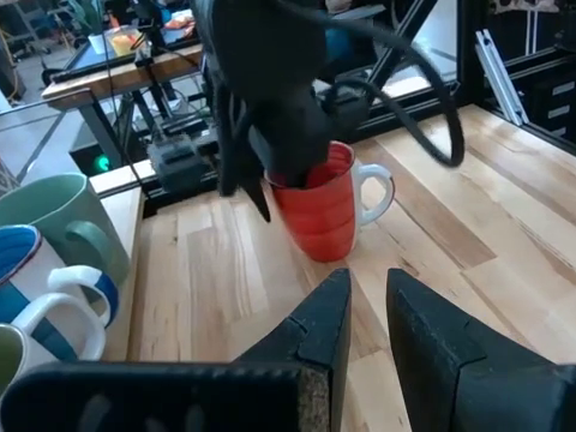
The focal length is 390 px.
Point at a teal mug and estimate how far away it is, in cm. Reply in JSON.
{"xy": [37, 204], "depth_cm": 35.2}
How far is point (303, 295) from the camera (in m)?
0.378
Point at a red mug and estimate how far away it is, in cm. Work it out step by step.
Position in the image: (323, 210)
Edge pixels: (288, 228), (388, 170)
Size in the image = √((388 − 288)² + (228 − 170)²) = 116 px
True size ≈ 11.3 cm
Distance = focal length × true size / size in the image = 390 × 11.3 / 116 = 38.0 cm
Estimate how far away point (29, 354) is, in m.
0.202
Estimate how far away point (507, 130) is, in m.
0.554
